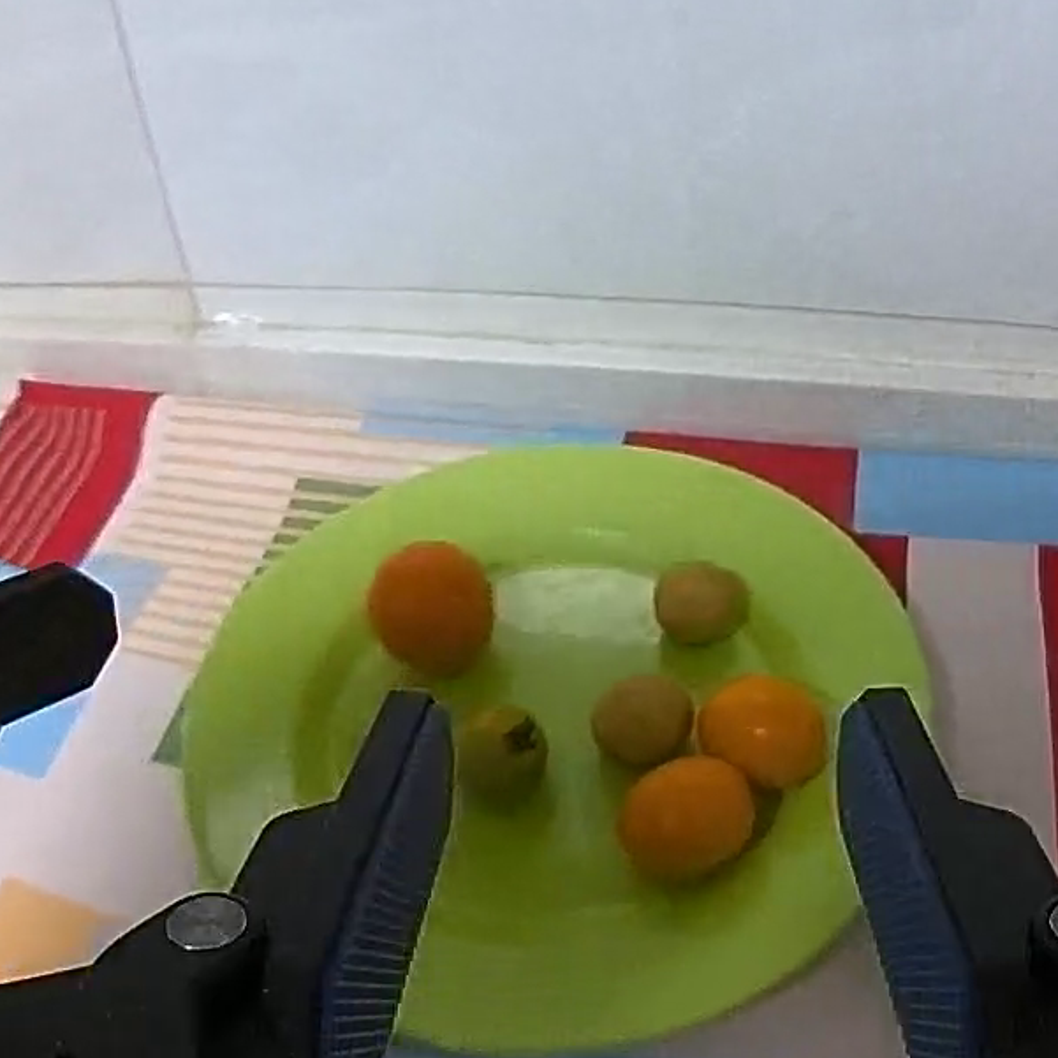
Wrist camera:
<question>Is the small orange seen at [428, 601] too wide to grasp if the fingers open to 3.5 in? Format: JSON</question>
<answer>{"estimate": false}</answer>
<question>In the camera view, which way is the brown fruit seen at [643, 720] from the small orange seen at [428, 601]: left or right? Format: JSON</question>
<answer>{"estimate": "right"}</answer>
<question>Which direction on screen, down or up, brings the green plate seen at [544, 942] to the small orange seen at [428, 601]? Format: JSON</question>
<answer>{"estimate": "up"}</answer>
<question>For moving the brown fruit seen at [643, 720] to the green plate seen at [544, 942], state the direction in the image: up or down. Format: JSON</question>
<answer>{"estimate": "down"}</answer>
